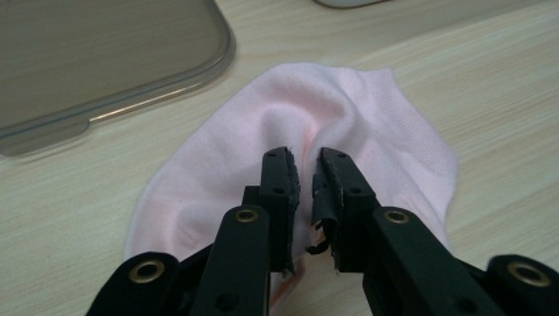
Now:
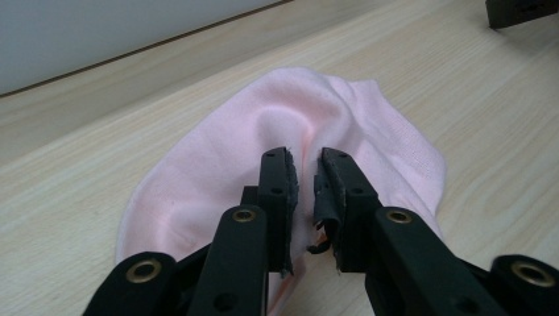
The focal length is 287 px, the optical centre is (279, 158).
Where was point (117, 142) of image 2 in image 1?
[445, 50]
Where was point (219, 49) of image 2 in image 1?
out of view
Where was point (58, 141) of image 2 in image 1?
[402, 42]
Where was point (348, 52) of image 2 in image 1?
out of view
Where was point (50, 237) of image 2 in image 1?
[423, 101]
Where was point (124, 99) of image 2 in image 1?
[437, 21]
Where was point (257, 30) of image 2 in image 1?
out of view
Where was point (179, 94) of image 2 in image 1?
[480, 24]
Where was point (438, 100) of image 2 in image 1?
out of view
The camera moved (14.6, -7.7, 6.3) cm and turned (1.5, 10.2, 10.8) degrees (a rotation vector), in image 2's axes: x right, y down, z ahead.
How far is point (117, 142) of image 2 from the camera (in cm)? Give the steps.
Same point in image 1: (445, 50)
Lens distortion: small
Corrected for the turn = (445, 50) rotated by (-1.5, -10.2, -10.8) degrees = (362, 44)
Parallax in x = 362 − 117 = 245 px
Pixels from centre = 362 − 279 = 83 px
Depth = (focal length × move right − pixels from centre × move ahead) / parallax = (287 × 14.6 − 83 × 6.3) / 245 = (4190.2 − 522.9) / 245 = 3667.3 / 245 = 15.0 cm
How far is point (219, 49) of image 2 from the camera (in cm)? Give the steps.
Same point in image 1: out of view, so can't triangulate
Depth by eye ≈ 19.1 cm
